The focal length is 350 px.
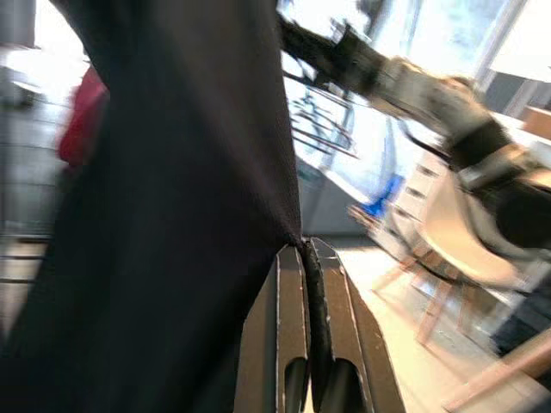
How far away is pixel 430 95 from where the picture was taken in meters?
0.346

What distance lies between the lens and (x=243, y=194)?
0.102 m

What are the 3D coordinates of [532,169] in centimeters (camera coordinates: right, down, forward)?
(23.2, -3.2, 31.7)

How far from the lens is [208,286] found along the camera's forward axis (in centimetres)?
10.1

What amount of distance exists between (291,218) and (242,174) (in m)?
0.019

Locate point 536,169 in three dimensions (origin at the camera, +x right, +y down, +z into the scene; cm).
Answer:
(23.6, -3.3, 31.8)

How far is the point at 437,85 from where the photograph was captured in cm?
34.4

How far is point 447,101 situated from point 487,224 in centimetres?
12.9

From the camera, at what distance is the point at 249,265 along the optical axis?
0.100m

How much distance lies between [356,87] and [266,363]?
34.8cm

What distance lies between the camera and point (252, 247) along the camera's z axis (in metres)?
0.100

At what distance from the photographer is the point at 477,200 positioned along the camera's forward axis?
34.8 cm

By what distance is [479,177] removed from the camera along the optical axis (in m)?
0.336

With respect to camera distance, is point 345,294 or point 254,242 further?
point 254,242

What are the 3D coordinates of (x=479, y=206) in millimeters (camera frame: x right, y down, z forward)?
(202, 1, 348)

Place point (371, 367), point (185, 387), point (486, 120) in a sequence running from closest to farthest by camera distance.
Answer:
1. point (371, 367)
2. point (185, 387)
3. point (486, 120)

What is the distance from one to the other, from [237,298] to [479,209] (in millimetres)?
331

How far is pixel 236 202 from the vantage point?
0.103 metres

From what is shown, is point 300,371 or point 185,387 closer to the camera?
point 300,371

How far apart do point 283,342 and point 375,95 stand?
34.6cm

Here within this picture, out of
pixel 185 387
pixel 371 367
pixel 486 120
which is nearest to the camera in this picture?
pixel 371 367

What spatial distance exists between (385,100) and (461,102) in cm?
7.2

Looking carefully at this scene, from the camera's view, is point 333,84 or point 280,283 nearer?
point 280,283
